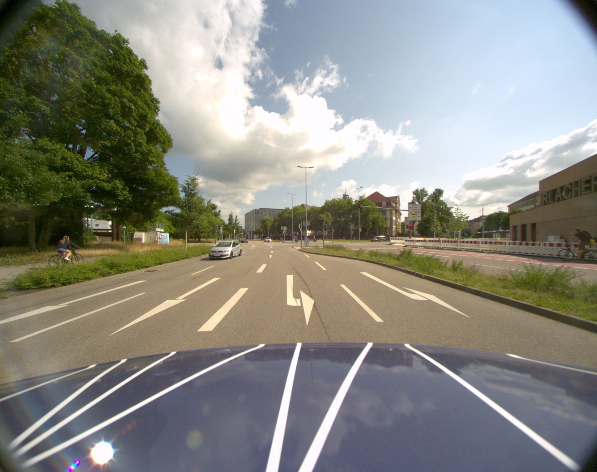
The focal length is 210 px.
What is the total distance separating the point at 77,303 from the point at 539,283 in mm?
12800

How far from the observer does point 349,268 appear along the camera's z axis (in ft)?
34.9

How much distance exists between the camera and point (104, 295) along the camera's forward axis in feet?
22.3

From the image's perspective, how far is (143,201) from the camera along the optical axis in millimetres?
20055

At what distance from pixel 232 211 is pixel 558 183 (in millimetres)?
40096

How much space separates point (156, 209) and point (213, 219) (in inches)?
1245

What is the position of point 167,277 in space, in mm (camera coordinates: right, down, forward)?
(-6089, 1794, 9652)

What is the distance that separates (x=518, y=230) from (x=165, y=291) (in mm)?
41195

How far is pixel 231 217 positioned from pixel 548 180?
4053 centimetres

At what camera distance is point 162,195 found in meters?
19.0

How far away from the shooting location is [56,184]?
21.8 feet

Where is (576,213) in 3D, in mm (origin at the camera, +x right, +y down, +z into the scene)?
(23739, -2129, 17975)

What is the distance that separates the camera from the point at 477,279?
756cm

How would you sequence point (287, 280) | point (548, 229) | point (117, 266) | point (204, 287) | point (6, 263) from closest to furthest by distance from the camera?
point (204, 287), point (287, 280), point (117, 266), point (6, 263), point (548, 229)

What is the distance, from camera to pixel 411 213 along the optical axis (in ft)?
98.0

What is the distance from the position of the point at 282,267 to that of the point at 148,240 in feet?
89.7

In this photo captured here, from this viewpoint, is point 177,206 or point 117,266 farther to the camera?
point 177,206

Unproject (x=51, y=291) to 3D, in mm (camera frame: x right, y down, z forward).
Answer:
(-8257, 1777, 6960)

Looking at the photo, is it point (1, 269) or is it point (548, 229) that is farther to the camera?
point (548, 229)

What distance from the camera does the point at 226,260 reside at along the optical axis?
16.0 m

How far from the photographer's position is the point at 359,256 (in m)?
14.7

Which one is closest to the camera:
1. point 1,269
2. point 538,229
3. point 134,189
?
point 1,269

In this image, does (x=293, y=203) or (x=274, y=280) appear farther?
(x=293, y=203)
